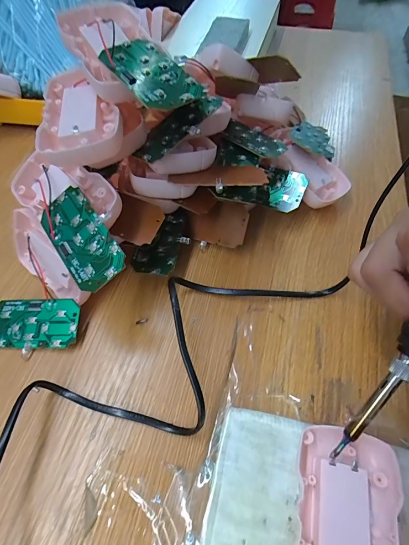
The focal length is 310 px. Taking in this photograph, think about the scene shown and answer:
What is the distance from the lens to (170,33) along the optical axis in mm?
464

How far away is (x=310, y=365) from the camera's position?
0.749 ft

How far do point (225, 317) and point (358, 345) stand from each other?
3.98 inches

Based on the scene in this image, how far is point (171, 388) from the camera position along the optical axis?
222 millimetres

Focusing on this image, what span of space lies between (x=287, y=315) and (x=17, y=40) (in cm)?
46.5

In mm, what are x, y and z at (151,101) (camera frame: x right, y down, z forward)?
(-30, -98, 179)

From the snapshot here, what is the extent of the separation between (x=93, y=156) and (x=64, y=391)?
160mm

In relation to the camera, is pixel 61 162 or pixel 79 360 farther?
pixel 79 360

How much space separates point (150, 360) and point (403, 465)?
0.174m

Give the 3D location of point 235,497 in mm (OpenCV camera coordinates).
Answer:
(18, 130, 181)

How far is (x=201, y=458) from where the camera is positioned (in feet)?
0.641

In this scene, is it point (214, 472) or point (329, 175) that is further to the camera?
point (329, 175)

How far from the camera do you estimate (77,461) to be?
0.649 ft

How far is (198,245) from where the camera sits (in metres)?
0.289

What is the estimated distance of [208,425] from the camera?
0.677 feet

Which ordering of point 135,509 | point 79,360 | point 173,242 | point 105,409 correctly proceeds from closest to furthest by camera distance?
point 135,509 → point 105,409 → point 79,360 → point 173,242

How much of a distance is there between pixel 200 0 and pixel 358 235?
0.491 meters

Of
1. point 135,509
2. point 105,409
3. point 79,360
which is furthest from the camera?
point 79,360

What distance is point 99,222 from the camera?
0.677ft

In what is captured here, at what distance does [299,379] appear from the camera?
0.223 m

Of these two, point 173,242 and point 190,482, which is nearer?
point 190,482

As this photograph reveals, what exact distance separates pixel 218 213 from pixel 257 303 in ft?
0.285

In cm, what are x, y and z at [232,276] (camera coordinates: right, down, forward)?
(2.5, 0.4, 27.1)
